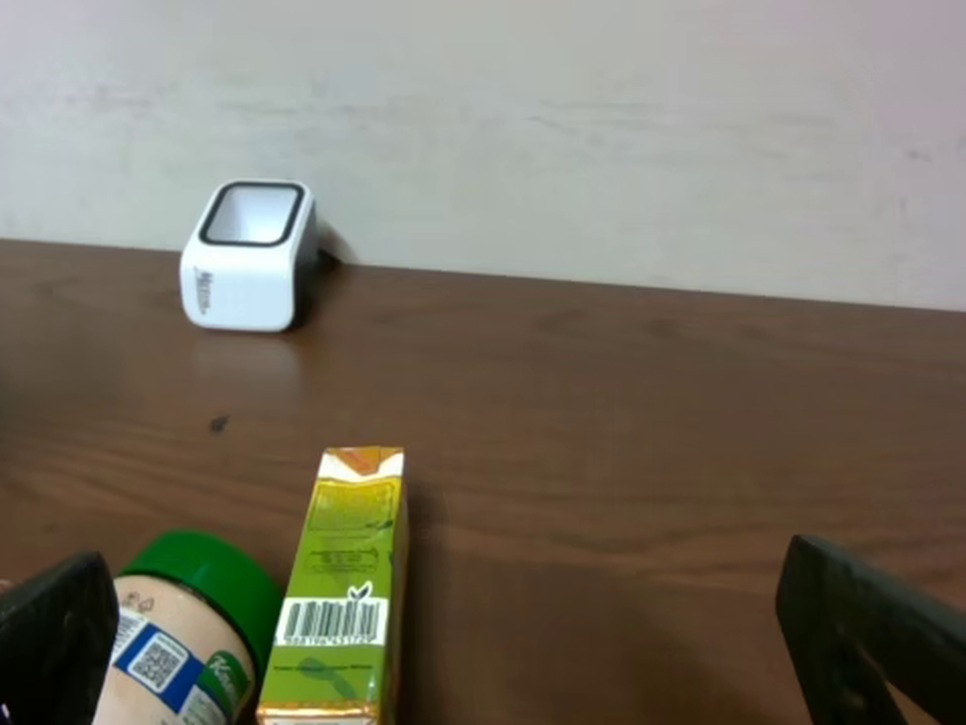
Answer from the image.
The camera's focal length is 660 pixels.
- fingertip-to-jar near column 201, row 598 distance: 6 inches
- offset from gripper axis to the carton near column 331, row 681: left 1 inch; down 4 inches
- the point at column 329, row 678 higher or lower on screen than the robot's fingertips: lower
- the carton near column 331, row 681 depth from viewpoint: 8 inches
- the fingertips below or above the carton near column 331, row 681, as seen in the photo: above
